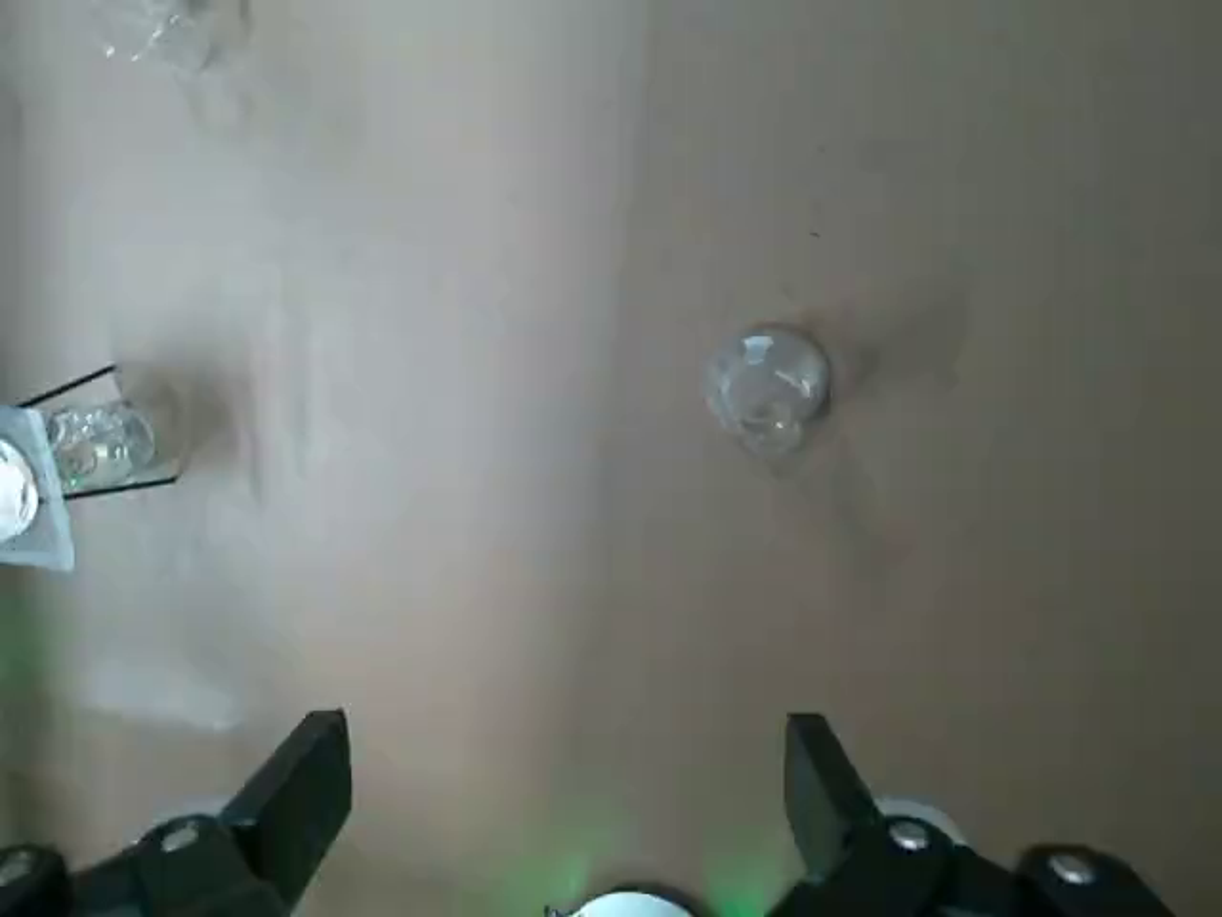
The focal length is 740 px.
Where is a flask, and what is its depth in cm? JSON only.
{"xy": [770, 384], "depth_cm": 56.7}
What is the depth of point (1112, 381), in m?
0.53
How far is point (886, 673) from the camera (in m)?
0.61
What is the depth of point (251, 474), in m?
0.66
